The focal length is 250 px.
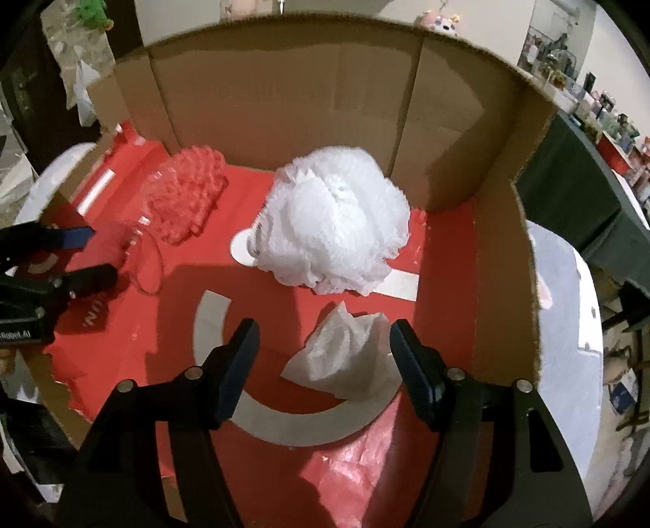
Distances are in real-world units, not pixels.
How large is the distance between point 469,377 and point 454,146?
0.459 feet

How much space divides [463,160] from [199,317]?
206mm

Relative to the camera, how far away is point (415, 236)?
184 mm

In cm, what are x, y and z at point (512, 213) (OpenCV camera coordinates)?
(10.4, -2.5, 10.7)

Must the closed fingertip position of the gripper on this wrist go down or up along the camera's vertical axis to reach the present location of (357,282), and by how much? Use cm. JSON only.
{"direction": "up", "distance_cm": 2.4}

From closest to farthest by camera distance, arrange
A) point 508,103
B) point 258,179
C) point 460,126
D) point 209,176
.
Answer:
point 508,103 < point 460,126 < point 209,176 < point 258,179

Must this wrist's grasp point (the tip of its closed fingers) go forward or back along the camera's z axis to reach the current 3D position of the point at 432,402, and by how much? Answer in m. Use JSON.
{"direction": "back", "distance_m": 0.065}

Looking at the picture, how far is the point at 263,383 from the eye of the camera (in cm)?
12.9

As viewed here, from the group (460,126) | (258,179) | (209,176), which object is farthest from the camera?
(258,179)

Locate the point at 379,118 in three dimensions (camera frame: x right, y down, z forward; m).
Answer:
(0.037, -0.092, 0.143)

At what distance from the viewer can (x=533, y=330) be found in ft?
0.235

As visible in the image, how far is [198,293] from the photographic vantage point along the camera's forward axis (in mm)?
155

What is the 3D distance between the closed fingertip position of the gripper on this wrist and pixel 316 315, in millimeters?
24

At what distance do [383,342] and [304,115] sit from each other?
15.7 cm

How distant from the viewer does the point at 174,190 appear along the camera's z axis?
143mm

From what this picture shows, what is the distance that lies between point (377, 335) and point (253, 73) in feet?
0.612

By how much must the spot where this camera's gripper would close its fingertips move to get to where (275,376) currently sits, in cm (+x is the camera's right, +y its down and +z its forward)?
(-2.9, 3.1, 0.3)

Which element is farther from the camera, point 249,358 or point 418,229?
point 418,229

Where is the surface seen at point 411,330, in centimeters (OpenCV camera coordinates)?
(3.7, 3.0, 9.8)

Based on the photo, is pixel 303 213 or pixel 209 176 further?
pixel 209 176

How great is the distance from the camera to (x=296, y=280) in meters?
0.136

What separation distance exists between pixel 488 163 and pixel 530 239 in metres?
0.075

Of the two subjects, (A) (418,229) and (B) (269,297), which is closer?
(B) (269,297)

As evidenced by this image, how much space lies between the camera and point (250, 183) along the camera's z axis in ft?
0.676

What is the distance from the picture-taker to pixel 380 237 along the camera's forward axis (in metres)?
0.124

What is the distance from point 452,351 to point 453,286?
44mm

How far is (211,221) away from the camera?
0.606 ft
